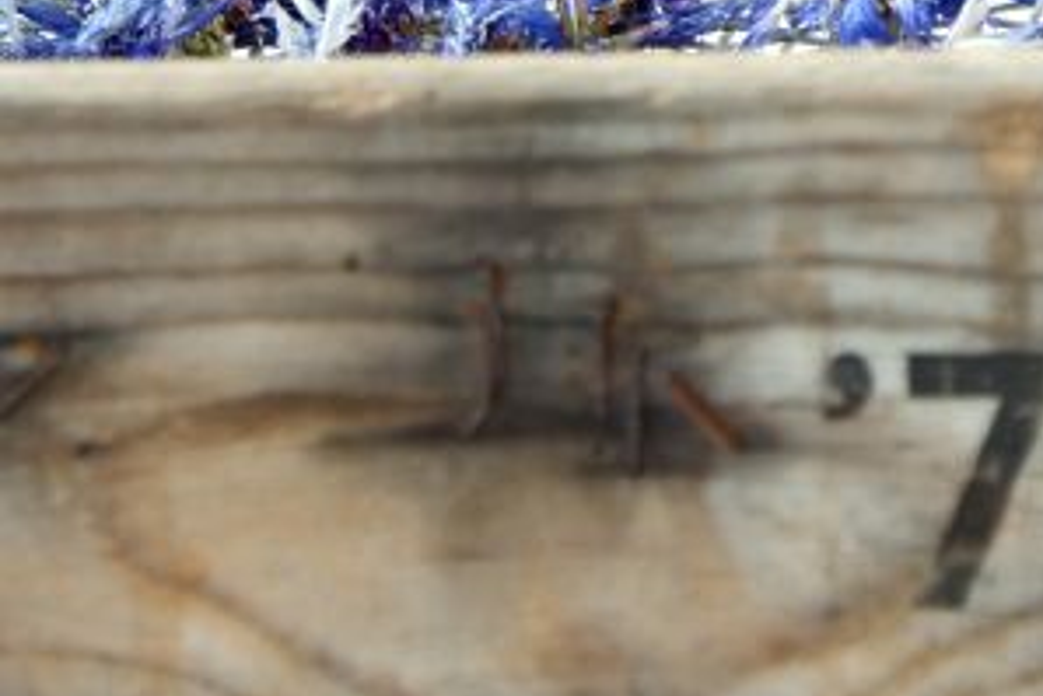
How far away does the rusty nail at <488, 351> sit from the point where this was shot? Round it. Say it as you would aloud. Twenty-four inches
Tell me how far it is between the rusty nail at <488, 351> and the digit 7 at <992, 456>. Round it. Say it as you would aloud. Two inches
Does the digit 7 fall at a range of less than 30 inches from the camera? Yes
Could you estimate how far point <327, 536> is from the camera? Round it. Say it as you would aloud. Twenty-four inches
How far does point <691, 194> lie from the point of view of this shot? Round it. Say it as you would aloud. Twenty-four inches
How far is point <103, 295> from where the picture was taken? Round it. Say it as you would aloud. Twenty-four inches
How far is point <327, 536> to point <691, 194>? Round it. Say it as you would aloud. Two inches
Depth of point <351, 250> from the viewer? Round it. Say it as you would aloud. Twenty-four inches
